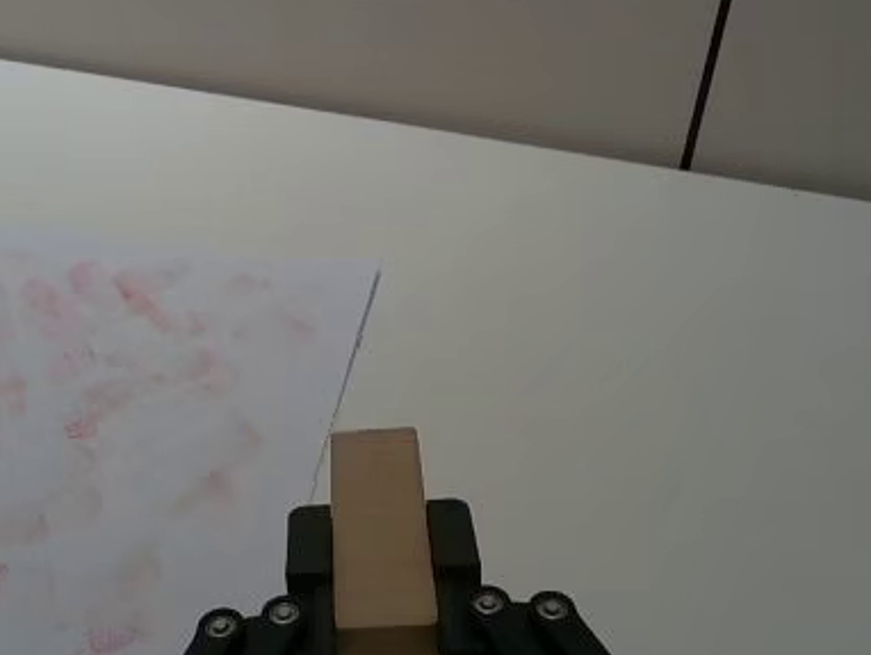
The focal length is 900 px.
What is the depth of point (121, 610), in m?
0.236
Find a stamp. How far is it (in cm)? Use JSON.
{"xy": [377, 553], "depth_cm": 15.6}
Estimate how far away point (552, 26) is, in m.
0.416
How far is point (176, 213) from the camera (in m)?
0.391
